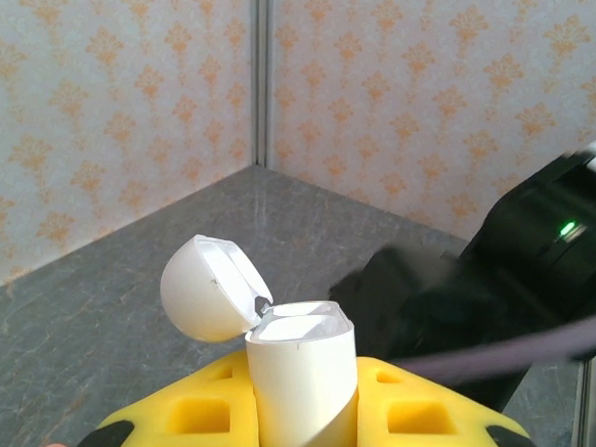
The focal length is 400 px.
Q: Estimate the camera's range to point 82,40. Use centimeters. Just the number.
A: 58.1
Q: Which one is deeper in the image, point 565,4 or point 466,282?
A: point 565,4
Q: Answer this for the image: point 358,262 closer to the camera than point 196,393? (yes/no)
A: No.
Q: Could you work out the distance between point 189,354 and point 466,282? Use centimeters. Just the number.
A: 38.3
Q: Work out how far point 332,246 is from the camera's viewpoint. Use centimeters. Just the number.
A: 69.3
